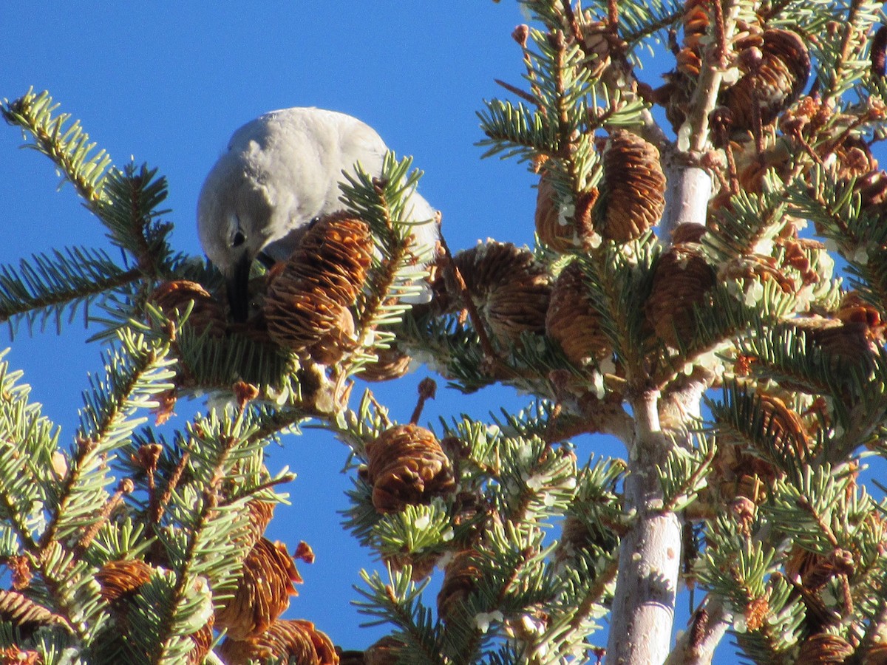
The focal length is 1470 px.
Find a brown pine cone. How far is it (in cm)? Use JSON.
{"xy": [318, 289], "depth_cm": 81.9}
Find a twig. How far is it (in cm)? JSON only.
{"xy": [467, 298], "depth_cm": 83.2}
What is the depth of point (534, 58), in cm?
76.0
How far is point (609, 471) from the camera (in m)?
0.85
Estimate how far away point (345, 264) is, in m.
0.82
